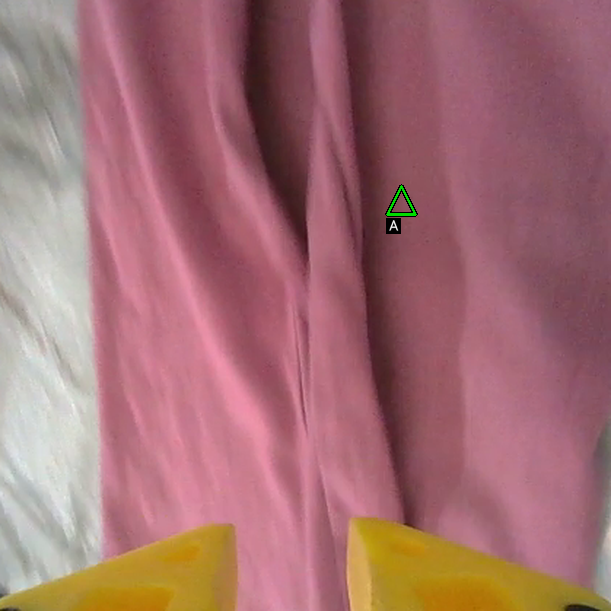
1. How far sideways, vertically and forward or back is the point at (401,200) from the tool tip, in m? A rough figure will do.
0.03 to the right, 0.04 up, 0.09 forward
